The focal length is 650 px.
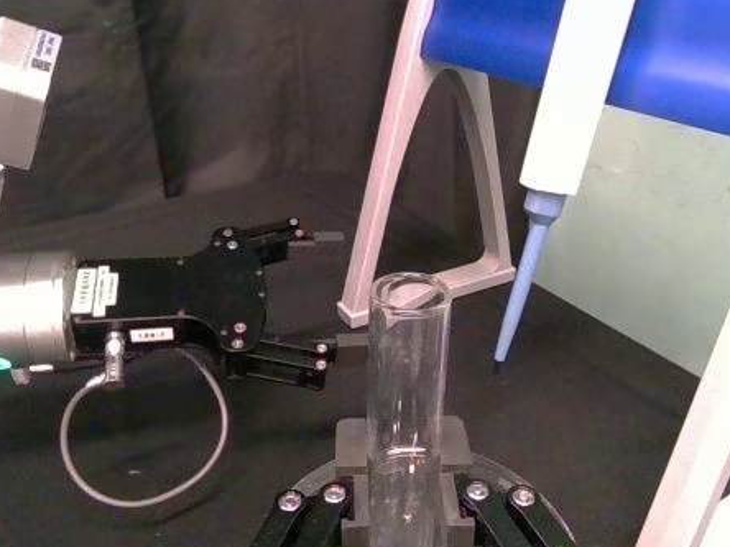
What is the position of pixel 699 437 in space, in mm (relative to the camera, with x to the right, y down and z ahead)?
(143, 70, 283)

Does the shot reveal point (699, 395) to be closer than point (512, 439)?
Yes

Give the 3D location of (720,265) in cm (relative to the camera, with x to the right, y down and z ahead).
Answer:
(41.3, -1.0, 75.6)

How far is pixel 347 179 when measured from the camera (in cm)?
79.5

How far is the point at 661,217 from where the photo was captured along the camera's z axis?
80.3 cm

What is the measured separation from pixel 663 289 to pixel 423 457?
2.573 ft

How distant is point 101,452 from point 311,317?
0.630ft

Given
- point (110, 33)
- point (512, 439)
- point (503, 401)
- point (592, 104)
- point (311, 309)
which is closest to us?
point (592, 104)

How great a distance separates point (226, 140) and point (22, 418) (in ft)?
1.42

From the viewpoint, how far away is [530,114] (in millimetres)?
837

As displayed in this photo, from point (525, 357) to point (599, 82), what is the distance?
0.24 metres

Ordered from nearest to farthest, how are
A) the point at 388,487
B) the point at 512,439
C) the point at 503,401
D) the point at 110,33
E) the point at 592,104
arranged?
1. the point at 388,487
2. the point at 592,104
3. the point at 512,439
4. the point at 503,401
5. the point at 110,33

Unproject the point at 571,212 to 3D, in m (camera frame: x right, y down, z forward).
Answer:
(0.295, -0.088, 0.929)

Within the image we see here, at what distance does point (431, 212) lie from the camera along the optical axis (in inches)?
35.84

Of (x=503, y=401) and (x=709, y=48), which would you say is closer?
(x=709, y=48)

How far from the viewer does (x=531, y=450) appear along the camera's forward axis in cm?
41.0

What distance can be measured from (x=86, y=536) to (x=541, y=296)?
38.9cm

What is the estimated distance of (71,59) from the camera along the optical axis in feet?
2.08

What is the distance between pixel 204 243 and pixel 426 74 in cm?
31.2

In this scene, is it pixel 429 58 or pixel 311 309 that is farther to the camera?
pixel 311 309

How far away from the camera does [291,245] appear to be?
38.5 cm

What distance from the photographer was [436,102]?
82.2 cm

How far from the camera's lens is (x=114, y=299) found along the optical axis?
0.32m
